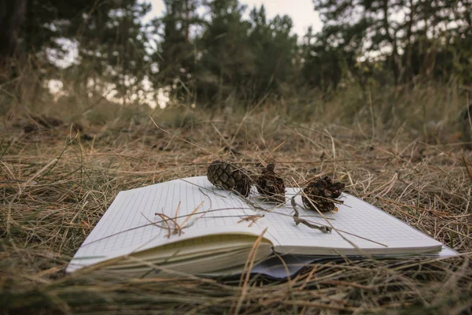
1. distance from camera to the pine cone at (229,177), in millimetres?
Around 325 millimetres.
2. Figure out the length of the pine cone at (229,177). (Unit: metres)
Around 0.046 metres.
